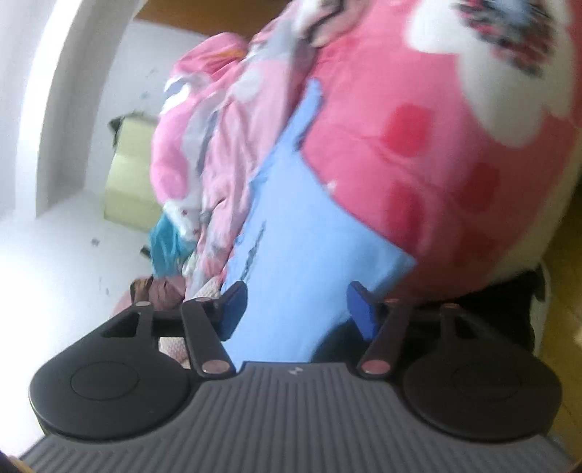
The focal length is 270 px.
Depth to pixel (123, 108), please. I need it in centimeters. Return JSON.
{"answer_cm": 234}
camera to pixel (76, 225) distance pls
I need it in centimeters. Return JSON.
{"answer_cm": 204}
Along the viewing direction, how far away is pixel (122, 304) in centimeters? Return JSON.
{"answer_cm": 155}
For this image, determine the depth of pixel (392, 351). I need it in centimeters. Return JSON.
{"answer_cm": 6}
